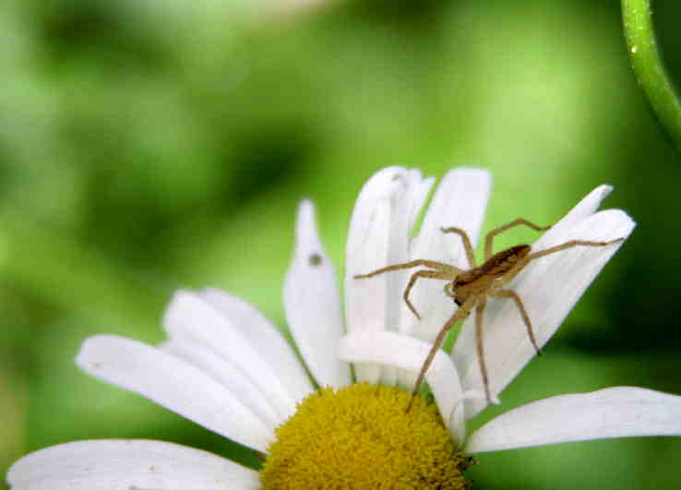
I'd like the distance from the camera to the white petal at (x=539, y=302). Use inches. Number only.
3.6

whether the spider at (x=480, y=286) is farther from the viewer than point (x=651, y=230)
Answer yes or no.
No

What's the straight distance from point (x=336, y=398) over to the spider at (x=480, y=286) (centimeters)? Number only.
1.4

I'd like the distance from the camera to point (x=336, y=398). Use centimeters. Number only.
9.6

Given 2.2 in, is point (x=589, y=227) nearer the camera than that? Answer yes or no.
No

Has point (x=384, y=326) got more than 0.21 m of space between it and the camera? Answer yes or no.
No

